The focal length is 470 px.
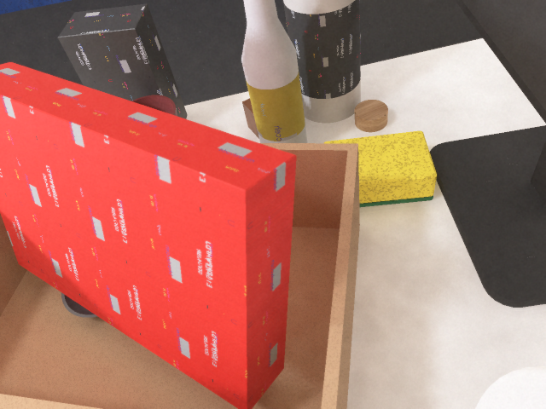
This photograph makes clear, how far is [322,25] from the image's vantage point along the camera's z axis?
1.735 ft

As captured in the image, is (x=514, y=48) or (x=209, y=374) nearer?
(x=209, y=374)

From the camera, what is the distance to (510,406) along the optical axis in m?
0.187

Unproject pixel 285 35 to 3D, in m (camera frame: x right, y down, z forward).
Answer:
(0.013, -0.175, 0.488)

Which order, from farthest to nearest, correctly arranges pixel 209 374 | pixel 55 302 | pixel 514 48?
pixel 55 302, pixel 514 48, pixel 209 374

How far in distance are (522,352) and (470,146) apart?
9.69 inches

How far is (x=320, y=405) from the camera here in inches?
15.63

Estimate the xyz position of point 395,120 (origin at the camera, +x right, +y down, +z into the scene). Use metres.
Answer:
(0.160, -0.110, 0.618)

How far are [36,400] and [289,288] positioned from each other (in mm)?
241

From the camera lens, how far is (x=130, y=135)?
0.303 meters

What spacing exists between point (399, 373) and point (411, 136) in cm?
26.2

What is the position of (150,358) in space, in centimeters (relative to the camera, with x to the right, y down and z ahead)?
(-11.6, 14.6, 44.8)

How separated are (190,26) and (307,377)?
2466 mm

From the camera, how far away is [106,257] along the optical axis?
1.241 ft

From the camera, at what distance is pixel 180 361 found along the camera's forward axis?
387mm

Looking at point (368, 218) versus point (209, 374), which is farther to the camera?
point (368, 218)

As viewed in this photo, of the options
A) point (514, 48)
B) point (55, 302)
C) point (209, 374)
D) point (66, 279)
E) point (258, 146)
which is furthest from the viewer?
point (55, 302)

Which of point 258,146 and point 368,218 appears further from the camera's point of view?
point 368,218

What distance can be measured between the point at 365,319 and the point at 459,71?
16.09 inches

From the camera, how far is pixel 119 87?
1.939 ft

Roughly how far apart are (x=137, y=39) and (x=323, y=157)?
268 millimetres

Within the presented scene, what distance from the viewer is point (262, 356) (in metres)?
0.349

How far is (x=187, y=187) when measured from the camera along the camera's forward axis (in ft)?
0.912
